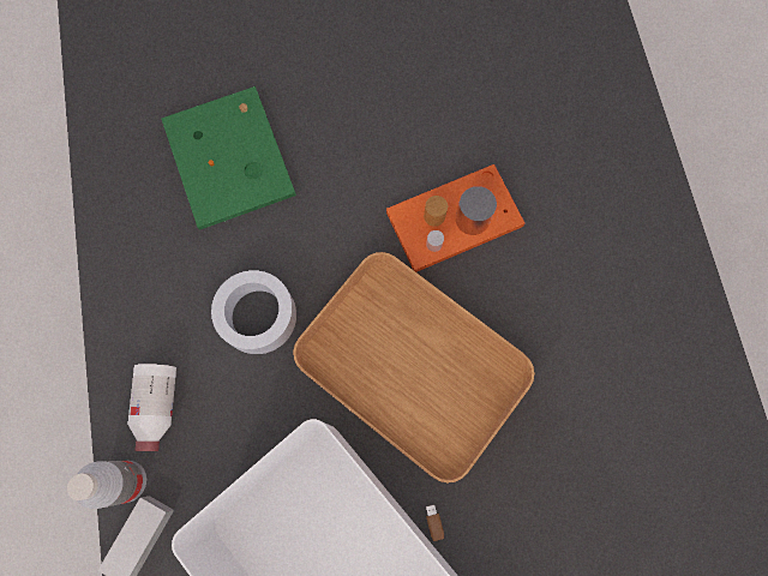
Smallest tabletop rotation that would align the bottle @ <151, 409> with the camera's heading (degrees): 2
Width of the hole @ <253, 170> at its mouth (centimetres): 3
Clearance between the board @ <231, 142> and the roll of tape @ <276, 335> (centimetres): 10
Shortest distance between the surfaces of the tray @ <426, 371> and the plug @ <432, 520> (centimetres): 3
